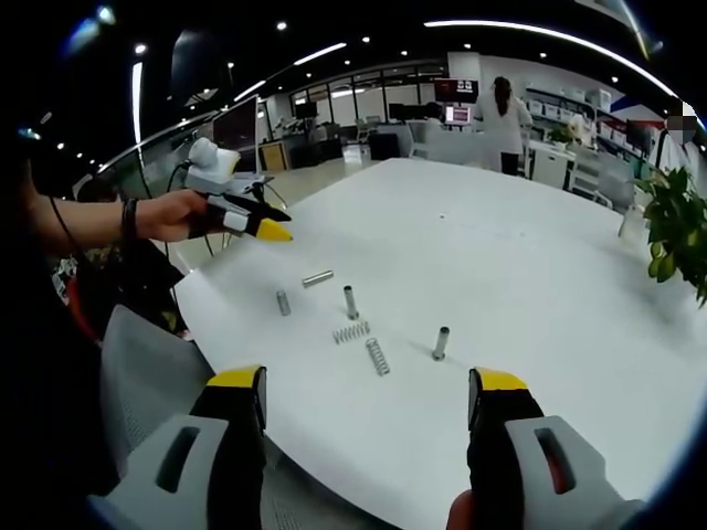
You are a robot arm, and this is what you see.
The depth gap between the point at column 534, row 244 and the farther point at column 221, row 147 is 18.9 centimetres.
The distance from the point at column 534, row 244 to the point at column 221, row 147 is 98.4 centimetres.
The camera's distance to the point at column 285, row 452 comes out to 19.7 centimetres.
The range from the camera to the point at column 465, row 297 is 35.3 centimetres.
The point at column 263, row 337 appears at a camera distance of 33.7 centimetres.
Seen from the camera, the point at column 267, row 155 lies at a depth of 466.1 centimetres.
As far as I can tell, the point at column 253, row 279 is 46.0 centimetres from the camera.
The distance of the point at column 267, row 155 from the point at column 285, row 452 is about 571.6 centimetres.
